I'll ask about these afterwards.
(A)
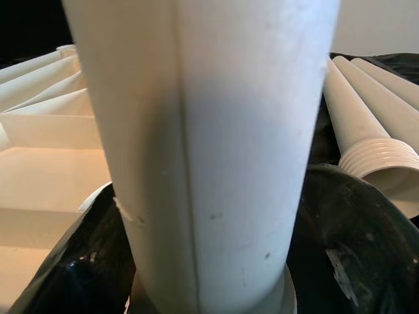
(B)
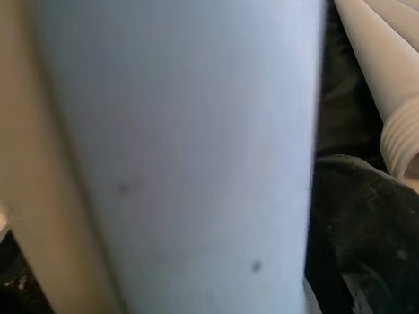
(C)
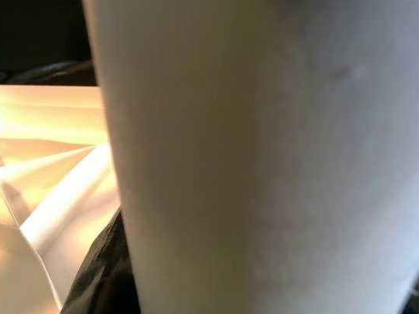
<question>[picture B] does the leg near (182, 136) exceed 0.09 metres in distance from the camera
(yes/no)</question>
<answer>No</answer>
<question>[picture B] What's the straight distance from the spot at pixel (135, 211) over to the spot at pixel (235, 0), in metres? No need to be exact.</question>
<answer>approx 0.03 metres</answer>
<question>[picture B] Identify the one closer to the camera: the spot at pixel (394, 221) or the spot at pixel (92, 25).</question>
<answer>The nearer one is the spot at pixel (92, 25).</answer>
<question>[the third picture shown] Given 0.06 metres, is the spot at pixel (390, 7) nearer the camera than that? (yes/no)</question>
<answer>Yes</answer>
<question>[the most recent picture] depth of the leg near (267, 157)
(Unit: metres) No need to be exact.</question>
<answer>The leg near (267, 157) sits about 0.05 metres away.</answer>
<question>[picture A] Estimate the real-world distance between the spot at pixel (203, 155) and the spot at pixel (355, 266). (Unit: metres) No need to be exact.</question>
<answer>Straight line: 0.05 metres.</answer>
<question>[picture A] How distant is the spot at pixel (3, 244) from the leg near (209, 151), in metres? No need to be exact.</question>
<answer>They're about 0.17 metres apart.</answer>
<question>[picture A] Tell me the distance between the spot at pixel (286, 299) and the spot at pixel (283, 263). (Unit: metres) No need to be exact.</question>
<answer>~0.01 metres</answer>
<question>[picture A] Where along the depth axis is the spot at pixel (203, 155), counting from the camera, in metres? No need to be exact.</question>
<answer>I'd say 0.05 metres.</answer>
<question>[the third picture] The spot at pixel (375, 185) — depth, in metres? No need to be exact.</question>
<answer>It's 0.05 metres away.</answer>
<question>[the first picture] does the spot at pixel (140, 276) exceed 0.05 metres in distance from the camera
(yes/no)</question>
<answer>Yes</answer>
